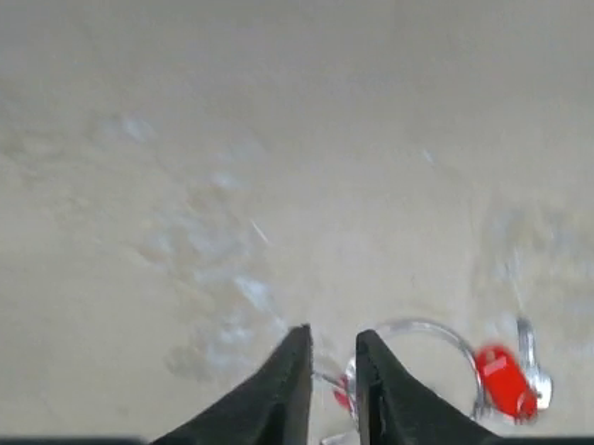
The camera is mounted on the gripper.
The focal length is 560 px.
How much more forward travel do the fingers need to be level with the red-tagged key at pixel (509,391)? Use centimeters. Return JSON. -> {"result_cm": 7.5}
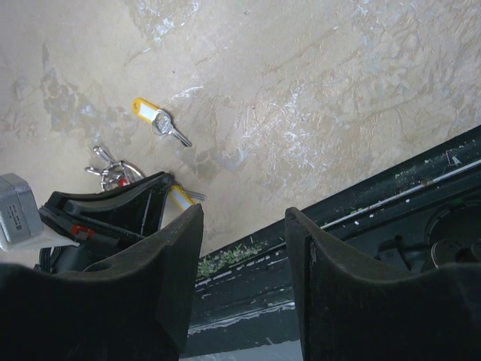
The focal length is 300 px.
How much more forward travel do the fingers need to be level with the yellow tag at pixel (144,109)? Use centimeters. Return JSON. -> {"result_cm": 19.7}
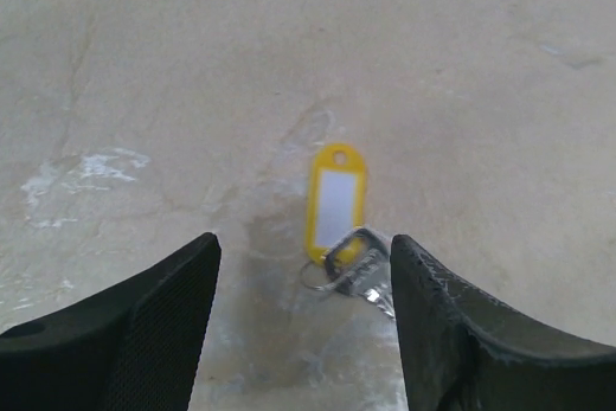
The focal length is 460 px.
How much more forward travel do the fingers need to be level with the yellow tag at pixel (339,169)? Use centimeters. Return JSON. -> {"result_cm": 4.3}
